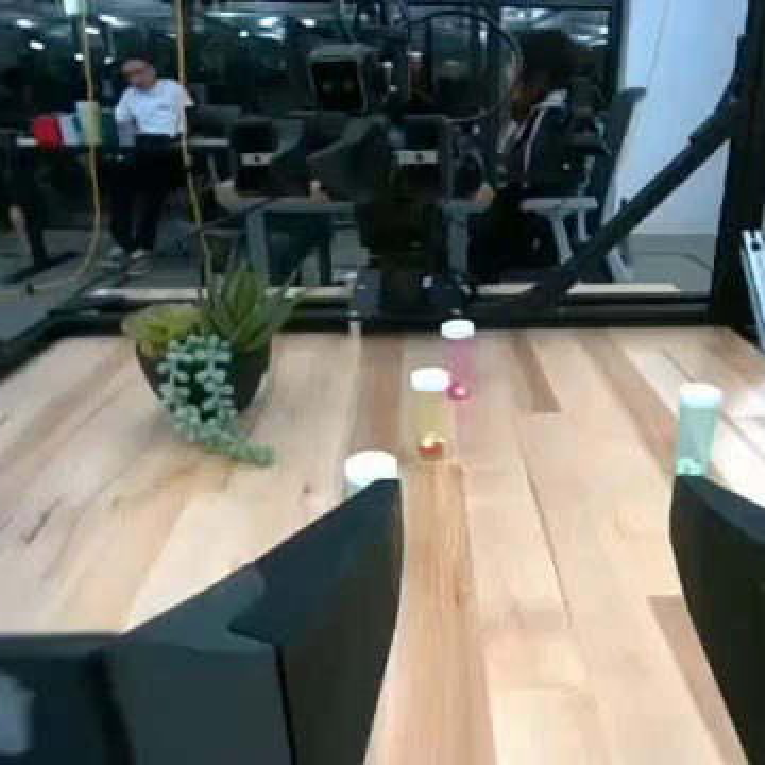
the white cap at 430,379 sideways correction ... 46 mm to the left.
end effector advance needed to reach the white cap at 430,379 ... 349 mm.
